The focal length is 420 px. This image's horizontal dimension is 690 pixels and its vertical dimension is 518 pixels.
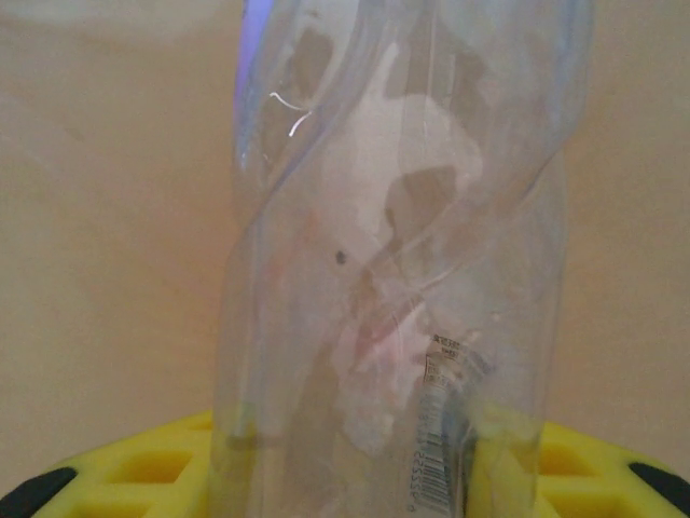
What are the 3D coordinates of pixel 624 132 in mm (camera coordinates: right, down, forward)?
(105, -47, 154)

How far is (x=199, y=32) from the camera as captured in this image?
5.17 inches

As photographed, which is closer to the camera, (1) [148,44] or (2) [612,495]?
(2) [612,495]

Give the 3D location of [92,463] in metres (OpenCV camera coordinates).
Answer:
(-0.038, 0.031, 0.064)

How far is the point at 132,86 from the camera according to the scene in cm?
12.9

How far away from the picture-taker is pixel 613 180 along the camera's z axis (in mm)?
169

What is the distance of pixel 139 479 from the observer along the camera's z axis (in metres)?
0.07

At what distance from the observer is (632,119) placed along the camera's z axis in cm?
15.0

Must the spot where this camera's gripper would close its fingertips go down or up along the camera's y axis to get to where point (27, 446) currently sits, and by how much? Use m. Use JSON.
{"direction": "down", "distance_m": 0.023}

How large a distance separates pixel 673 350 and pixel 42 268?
0.23 m

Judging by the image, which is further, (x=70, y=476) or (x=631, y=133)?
(x=631, y=133)

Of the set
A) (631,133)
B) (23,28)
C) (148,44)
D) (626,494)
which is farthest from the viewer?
(631,133)

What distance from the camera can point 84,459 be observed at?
6.5 centimetres

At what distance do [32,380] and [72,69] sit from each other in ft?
0.31

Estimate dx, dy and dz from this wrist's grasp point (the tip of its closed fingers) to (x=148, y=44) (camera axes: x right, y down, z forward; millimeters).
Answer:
(-58, -99, 31)

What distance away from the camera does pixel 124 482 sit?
0.06 metres

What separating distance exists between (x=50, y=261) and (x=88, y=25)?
0.07m

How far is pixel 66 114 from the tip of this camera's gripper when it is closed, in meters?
0.11

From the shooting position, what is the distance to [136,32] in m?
0.12

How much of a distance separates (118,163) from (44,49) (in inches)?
1.50

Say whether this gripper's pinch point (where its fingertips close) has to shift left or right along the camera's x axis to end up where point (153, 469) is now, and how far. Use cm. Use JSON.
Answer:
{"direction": "left", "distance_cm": 3.3}

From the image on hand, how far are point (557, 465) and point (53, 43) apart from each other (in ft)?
0.49

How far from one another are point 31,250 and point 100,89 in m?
0.05

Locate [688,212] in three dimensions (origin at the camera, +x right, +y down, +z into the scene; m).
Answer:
(0.128, -0.018, 0.154)

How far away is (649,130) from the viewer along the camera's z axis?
0.15 meters

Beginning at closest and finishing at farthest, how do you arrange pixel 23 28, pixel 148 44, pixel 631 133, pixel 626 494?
pixel 626 494 → pixel 23 28 → pixel 148 44 → pixel 631 133
